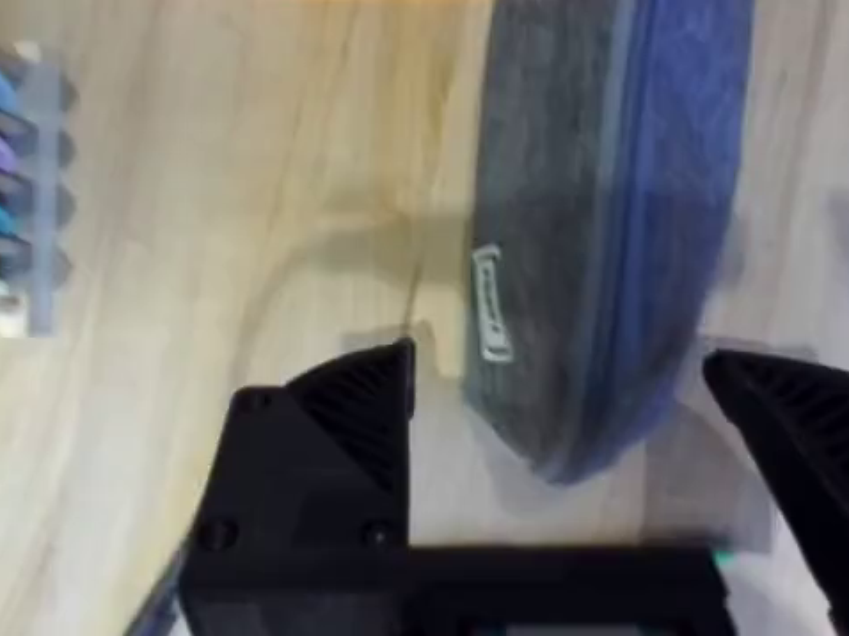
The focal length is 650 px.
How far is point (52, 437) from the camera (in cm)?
28.9
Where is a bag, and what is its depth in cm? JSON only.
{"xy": [608, 208], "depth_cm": 17.8}
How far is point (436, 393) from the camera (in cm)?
26.1
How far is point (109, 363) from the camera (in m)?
0.28
